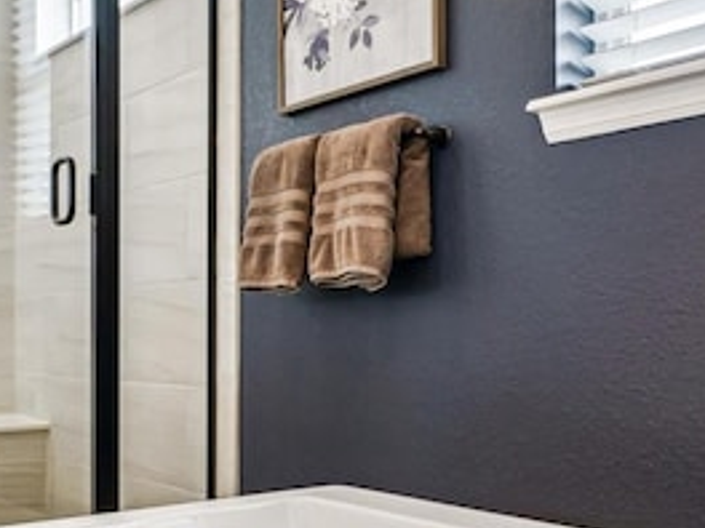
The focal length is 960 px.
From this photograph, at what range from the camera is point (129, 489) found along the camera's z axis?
9.24 feet

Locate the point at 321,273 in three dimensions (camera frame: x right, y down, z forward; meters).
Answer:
(-0.06, 0.02, 2.02)

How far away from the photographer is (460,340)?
1921mm

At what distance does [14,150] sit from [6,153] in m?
0.04

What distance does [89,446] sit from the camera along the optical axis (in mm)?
2792

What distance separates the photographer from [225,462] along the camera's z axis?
8.74 ft

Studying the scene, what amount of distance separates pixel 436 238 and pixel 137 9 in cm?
138

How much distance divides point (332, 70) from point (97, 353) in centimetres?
108

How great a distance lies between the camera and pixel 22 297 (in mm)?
3140

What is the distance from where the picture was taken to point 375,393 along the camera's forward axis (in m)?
2.15

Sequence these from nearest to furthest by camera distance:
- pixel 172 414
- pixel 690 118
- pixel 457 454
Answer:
1. pixel 690 118
2. pixel 457 454
3. pixel 172 414

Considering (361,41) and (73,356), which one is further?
(73,356)

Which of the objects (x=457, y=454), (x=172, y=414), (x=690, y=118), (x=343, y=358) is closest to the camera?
(x=690, y=118)

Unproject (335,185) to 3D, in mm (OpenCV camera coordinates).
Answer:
(-30, -158, 2035)

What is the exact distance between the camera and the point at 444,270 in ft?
6.47

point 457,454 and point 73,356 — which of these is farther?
point 73,356

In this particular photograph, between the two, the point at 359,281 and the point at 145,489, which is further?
the point at 145,489

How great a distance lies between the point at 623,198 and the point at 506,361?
40cm

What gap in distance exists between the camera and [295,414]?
7.97ft

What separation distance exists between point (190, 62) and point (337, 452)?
122cm

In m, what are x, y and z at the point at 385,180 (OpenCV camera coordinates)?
(0.07, -0.16, 1.93)

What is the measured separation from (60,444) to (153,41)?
119cm

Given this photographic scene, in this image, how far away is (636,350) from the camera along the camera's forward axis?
1.56 meters
